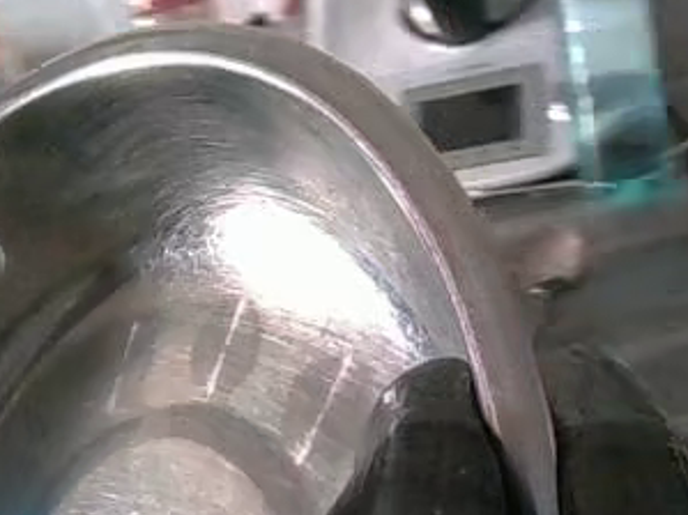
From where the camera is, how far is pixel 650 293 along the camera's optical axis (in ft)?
1.68

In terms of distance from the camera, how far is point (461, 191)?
0.10 metres

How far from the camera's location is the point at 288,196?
0.14 m

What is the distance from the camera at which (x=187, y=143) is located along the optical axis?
150 mm

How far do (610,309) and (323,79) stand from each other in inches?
16.61

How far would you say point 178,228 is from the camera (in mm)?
166

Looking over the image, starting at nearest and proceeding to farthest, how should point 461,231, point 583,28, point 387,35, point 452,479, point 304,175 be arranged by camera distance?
1. point 452,479
2. point 461,231
3. point 304,175
4. point 583,28
5. point 387,35

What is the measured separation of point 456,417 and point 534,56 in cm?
74.2

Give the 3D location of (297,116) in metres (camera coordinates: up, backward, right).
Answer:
(0.018, -0.122, -0.006)

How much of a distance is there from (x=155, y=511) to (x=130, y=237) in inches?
1.92

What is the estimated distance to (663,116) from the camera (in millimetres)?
674

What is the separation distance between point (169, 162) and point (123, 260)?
28mm

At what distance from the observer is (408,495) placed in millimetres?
66

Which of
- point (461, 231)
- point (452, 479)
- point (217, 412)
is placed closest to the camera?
point (452, 479)

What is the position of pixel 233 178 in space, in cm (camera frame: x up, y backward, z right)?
(1.2, -15.0, -1.7)

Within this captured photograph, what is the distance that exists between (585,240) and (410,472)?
585mm

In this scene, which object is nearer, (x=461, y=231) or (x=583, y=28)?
(x=461, y=231)

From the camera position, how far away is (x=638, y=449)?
0.226ft

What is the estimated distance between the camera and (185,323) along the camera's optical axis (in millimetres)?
169

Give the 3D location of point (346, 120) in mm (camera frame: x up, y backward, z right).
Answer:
(15, -108, 0)

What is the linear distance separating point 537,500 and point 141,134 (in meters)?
0.10

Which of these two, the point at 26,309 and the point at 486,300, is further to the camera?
the point at 26,309

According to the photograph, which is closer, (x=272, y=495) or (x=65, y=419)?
(x=272, y=495)
